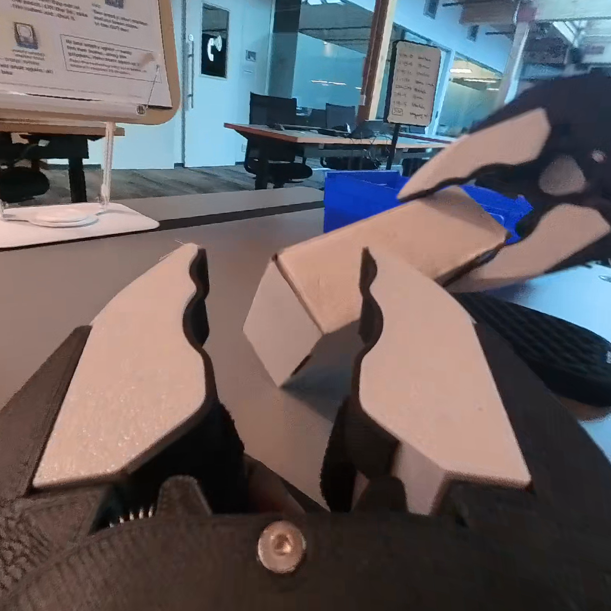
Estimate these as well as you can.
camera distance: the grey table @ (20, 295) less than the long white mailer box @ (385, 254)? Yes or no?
No.
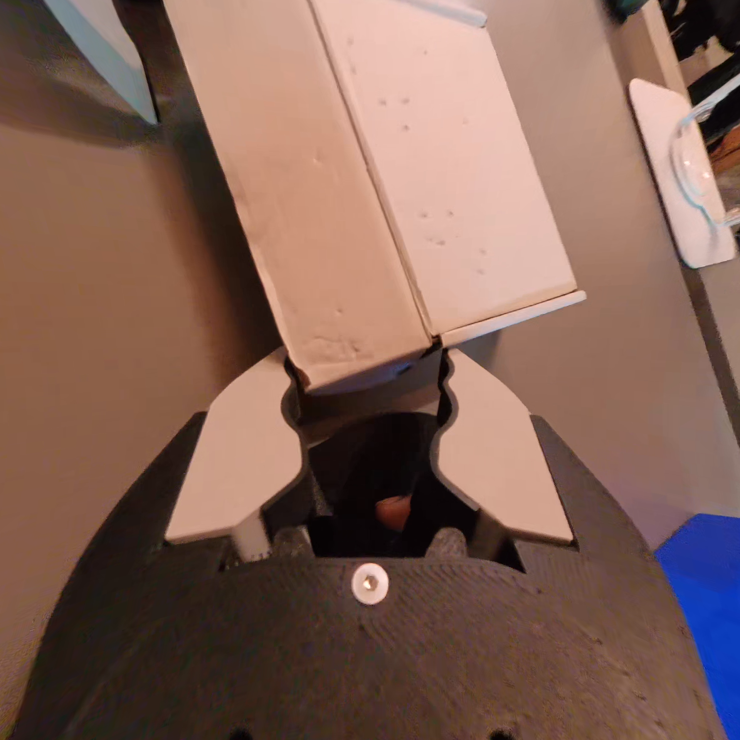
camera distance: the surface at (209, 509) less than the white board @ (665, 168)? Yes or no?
Yes.
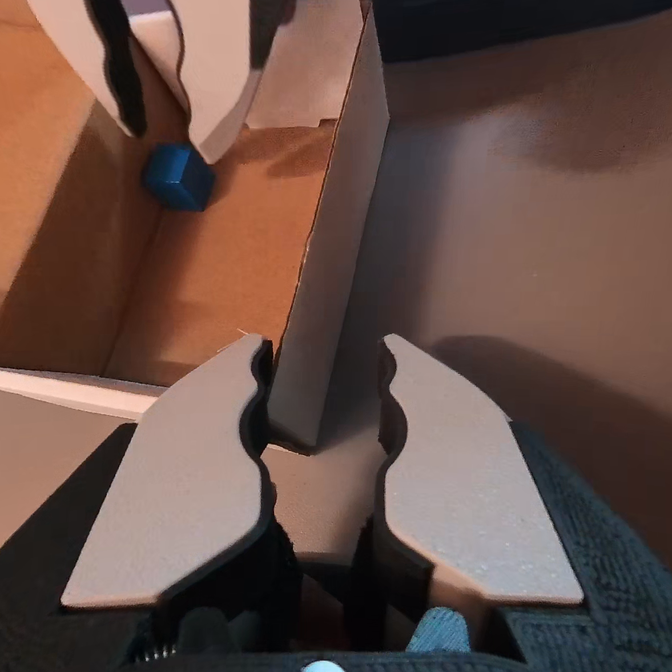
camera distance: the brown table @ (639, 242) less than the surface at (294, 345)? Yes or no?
No.
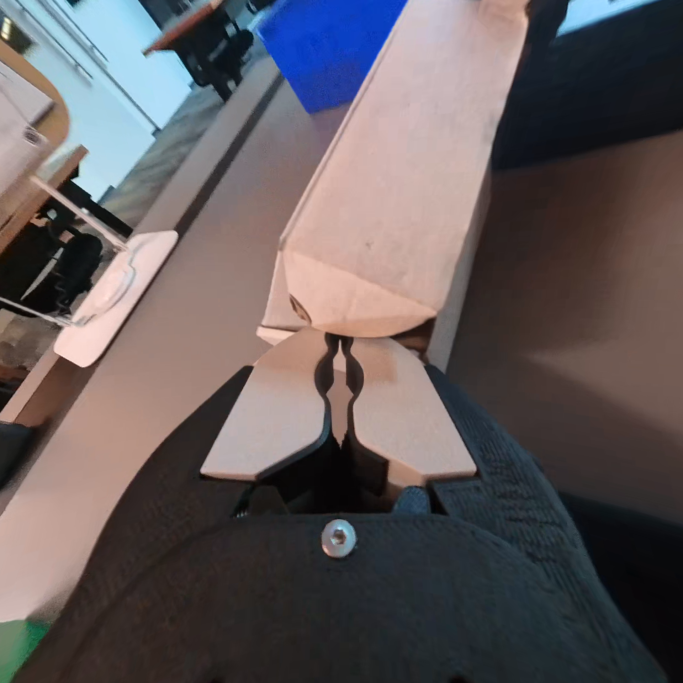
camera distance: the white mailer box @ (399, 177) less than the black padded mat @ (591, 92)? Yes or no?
Yes.
